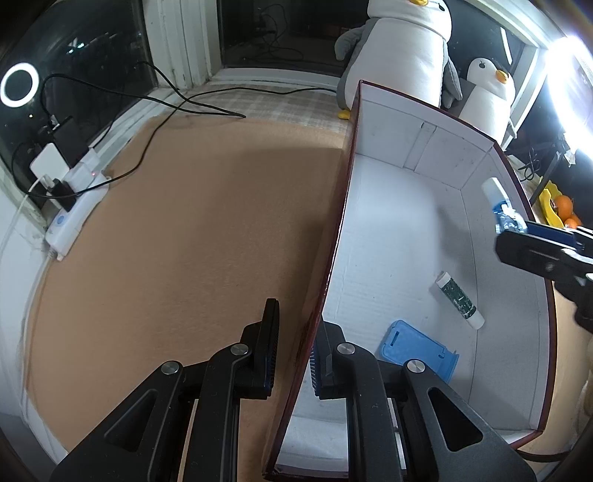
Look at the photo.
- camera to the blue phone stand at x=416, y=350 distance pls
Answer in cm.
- 15.4cm
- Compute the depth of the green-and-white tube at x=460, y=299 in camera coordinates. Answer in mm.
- 171mm
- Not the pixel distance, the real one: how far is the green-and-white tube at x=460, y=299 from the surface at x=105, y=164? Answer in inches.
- 19.7in
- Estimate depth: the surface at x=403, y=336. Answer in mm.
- 160mm
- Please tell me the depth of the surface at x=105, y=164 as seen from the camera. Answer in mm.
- 252mm
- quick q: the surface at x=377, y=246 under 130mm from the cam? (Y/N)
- N
